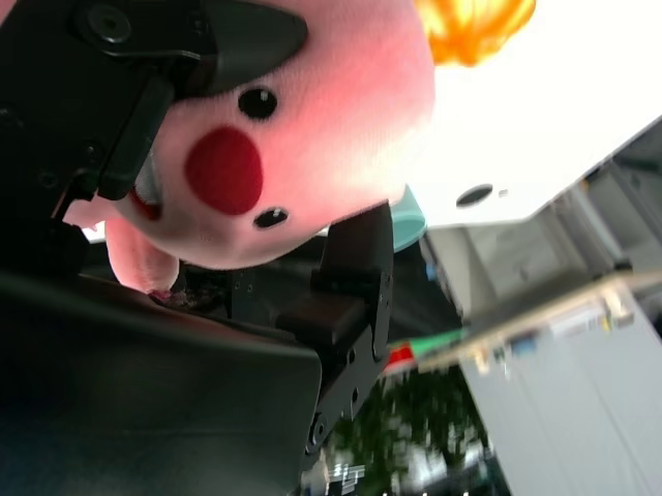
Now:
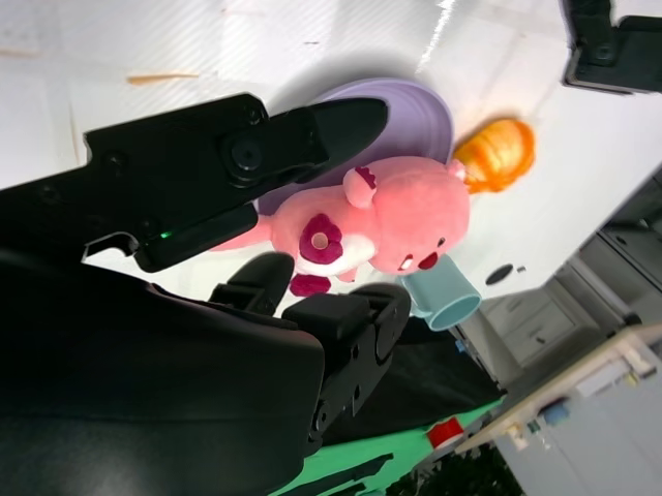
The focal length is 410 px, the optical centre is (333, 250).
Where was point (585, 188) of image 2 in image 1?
[606, 92]
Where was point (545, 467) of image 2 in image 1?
[502, 392]
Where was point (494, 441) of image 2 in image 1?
[460, 363]
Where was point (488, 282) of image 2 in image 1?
[460, 203]
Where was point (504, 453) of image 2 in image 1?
[467, 375]
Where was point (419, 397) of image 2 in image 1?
hidden
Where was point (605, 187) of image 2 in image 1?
[633, 95]
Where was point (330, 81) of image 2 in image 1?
out of view
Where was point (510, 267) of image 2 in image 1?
[489, 188]
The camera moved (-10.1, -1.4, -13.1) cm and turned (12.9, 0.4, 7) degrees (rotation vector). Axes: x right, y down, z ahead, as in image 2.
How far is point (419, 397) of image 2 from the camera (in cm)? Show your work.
Same point in image 1: hidden, so can't triangulate
Depth by eye ≈ 101.4 cm
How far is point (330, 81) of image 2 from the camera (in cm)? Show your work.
Same point in image 1: out of view, so can't triangulate
Depth by eye ≈ 31.7 cm
